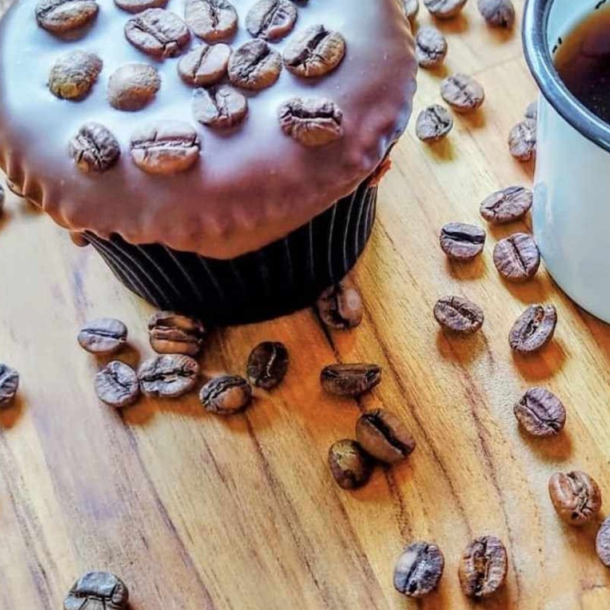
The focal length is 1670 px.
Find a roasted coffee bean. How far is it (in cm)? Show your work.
Pixel: (157, 33)
Opposite edges: (125, 25), (190, 40)
Size in pixels = sqrt((190 - 125)^2 + (40 - 25)^2) = 67 px
True size ≈ 1.2 cm
Depth = focal length * true size / size in pixels = 1670 * 1.2 / 67 = 29.9 cm
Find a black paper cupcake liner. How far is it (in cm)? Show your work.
Pixel: (252, 271)
Opposite edges: (127, 288), (366, 241)
Size in pixels = sqrt((366 - 127)^2 + (288 - 241)^2) = 244 px
True size ≈ 4.5 cm
Depth = focal length * true size / size in pixels = 1670 * 4.5 / 244 = 30.8 cm
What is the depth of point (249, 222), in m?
0.28
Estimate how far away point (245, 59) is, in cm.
28.5
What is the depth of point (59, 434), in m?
0.30
